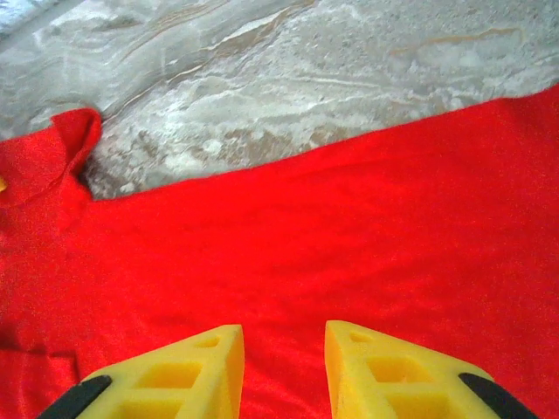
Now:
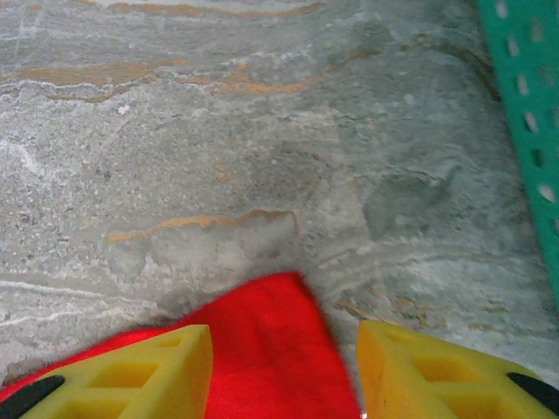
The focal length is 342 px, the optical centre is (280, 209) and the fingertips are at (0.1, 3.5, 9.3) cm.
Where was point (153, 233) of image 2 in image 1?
[419, 48]
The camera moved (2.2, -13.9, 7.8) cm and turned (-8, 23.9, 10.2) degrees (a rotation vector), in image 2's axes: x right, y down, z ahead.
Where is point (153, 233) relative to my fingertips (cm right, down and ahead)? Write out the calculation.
Same point in image 1: (419, 48)
Lens distortion: small
Corrected for the turn = (419, 48) rotated by (8, -23.9, -10.2) degrees = (240, -13)
Shift in y = -13 - 233 = -246 px
Pixels from centre = -13 - 209 = -222 px
Depth = (focal length * move down - pixels from centre * move ahead) / shift = (342 * (-13.9) - (-222) * 7.8) / (-246) = (-4753.8 - (-1731.6)) / (-246) = -3022.2 / (-246) = 12.3 cm
Right of the camera = (x - centre x) * depth / focal length = (153 - 280) * 12.3 / 342 = -4.6 cm
Down from the camera = (y - centre y) * depth / focal length = (233 - 209) * 12.3 / 342 = 0.9 cm
From the fingertips = (right, down, depth) - fingertips = (-4.6, 0.9, 12.3) - (0.1, 3.5, 9.3) = (-4.7, -2.6, 3.0) cm
If I closed now, would that point be between the fingertips? no
